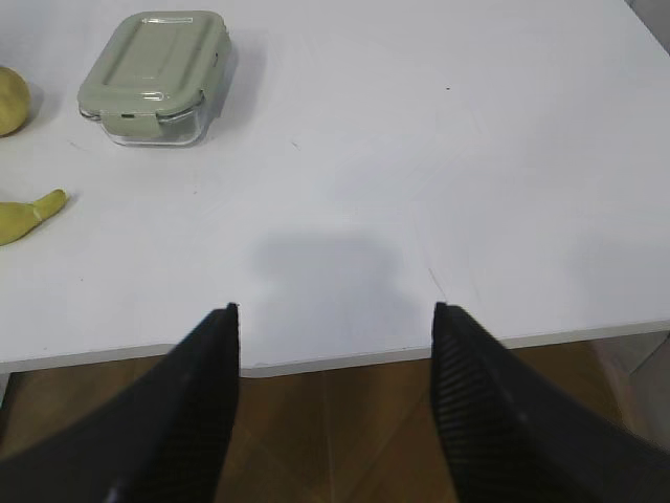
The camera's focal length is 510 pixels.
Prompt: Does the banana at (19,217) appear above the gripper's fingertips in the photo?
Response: yes

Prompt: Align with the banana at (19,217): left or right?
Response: left

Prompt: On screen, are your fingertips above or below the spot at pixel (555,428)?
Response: above

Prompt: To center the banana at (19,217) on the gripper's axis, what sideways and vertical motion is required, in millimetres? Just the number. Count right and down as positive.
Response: (-231, 78)

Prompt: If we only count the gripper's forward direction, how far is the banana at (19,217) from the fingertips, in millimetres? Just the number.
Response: 267

